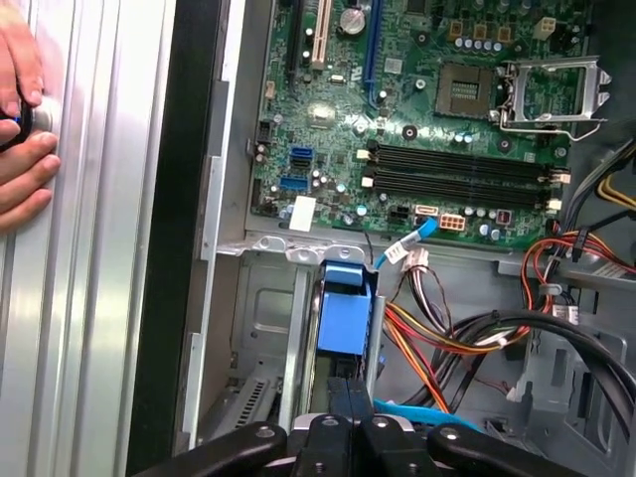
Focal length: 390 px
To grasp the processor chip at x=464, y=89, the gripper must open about 4.0cm.
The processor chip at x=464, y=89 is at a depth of 30.7cm.
